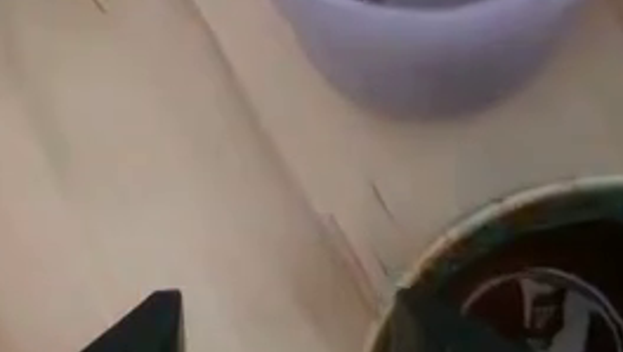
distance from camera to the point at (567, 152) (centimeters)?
25.5 centimeters or so.
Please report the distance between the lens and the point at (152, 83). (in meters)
The camera is 0.274 meters from the point at (152, 83).
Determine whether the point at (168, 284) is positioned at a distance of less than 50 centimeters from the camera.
Yes.
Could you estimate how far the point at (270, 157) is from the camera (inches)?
The depth is 10.5 inches.
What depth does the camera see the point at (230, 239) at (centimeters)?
Its depth is about 26.7 centimeters.
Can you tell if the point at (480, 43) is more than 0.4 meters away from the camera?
No.
